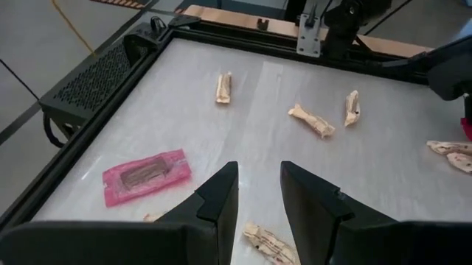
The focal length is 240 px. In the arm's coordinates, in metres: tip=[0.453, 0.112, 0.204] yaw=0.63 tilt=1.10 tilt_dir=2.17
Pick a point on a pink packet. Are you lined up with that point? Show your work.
Pink packet: at (145, 175)
Spot straight below the gripper: below the image
Error right in the image ≈ -0.123 m
Error up in the image ≈ 0.118 m
Image right, in the arm's axes = (cos(yaw), sin(yaw)) = (cos(0.63), sin(0.63)) = (0.808, 0.589)
Image up, in the arm's axes = (-sin(yaw), cos(yaw)) = (-0.589, 0.808)
Move = error right × image right + error up × image up = -0.123 × (0.808, 0.589) + 0.118 × (-0.589, 0.808) = (-0.169, 0.023) m
Target = tip + move = (0.453, 0.112) + (-0.169, 0.023) = (0.284, 0.135) m
Distance to move = √((-0.169)² + 0.023²) = 0.171 m
Lined up (within 0.02 m)? 0.171 ≥ 0.02, so no
